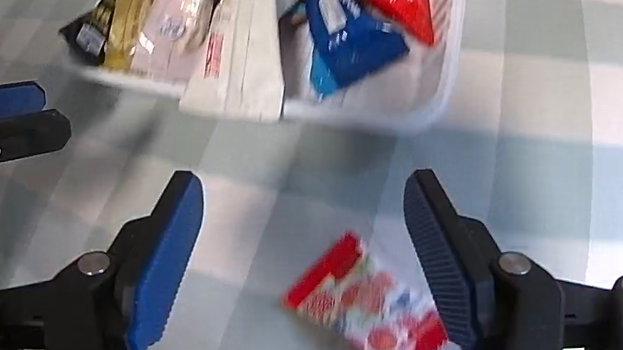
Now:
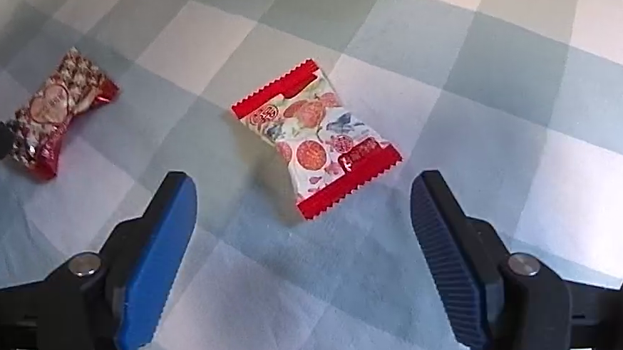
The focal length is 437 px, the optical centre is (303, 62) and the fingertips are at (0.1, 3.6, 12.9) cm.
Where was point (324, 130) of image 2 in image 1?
[389, 314]
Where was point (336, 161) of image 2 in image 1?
[405, 340]
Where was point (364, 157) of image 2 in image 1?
[430, 329]
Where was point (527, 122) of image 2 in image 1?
[570, 241]
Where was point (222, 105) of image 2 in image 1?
[270, 293]
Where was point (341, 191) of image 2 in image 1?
out of view
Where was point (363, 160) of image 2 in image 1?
[429, 333]
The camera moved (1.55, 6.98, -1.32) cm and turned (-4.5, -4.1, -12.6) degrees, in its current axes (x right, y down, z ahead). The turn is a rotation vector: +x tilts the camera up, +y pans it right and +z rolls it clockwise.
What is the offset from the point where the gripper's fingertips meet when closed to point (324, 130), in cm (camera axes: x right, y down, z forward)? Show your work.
Match in image 1: (389, 314)
Lens distortion: too large to triangulate
Depth by eye ≈ 17.4 cm
Right of the camera = (x - centre x) × depth / focal length = (324 - 303) × 17.4 / 437 = 0.8 cm
Down from the camera = (y - centre y) × depth / focal length = (130 - 62) × 17.4 / 437 = 2.7 cm
Offset = (right, down, depth) - fingertips = (0.8, 2.7, 17.4) - (0.1, 3.6, 12.9) = (0.7, -0.9, 4.5) cm
Between the fingers? no
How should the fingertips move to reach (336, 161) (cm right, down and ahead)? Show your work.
Match in image 1: (405, 340)
Lens distortion: too large to triangulate
Depth by eye ≈ 16.8 cm
Right of the camera = (x - centre x) × depth / focal length = (336 - 303) × 16.8 / 437 = 1.3 cm
Down from the camera = (y - centre y) × depth / focal length = (161 - 62) × 16.8 / 437 = 3.8 cm
Offset = (right, down, depth) - fingertips = (1.3, 3.8, 16.8) - (0.1, 3.6, 12.9) = (1.2, 0.2, 3.9) cm
Between the fingers? no
